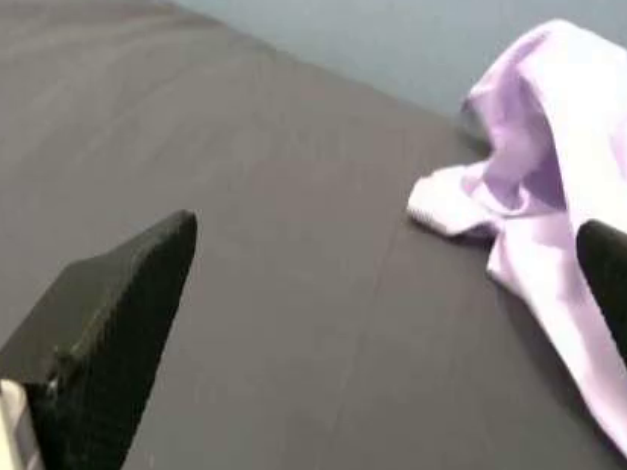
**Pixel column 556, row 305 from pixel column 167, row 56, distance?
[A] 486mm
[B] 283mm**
A

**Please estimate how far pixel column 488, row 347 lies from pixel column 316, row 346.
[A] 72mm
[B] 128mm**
B

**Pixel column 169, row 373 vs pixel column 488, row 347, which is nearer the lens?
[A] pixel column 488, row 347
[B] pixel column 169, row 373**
B

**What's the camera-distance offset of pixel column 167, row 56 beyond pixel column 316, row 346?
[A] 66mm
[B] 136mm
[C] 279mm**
C

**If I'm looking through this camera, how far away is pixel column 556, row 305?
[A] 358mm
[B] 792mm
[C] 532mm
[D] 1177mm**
A

